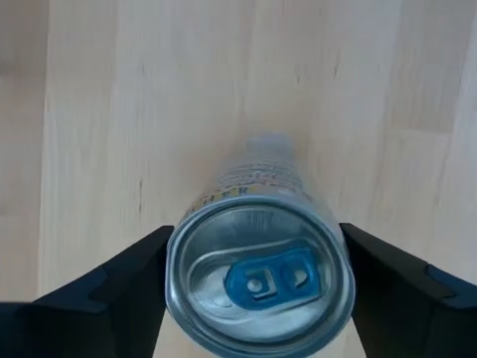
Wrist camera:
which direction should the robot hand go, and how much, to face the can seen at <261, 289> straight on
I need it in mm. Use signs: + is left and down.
(-3, 5)
